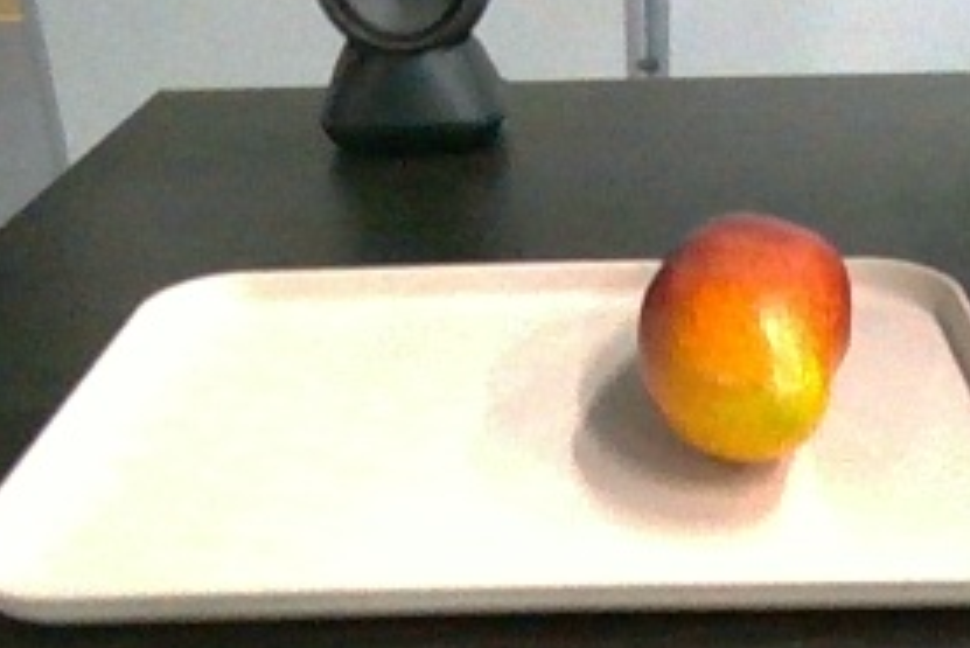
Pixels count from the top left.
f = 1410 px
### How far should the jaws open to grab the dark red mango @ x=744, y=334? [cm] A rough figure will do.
approximately 6 cm

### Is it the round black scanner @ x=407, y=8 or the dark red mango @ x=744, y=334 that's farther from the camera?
the round black scanner

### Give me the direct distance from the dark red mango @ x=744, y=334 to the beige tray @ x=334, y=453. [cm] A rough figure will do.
approximately 14 cm

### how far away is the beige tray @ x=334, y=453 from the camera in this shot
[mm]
approximately 441 mm

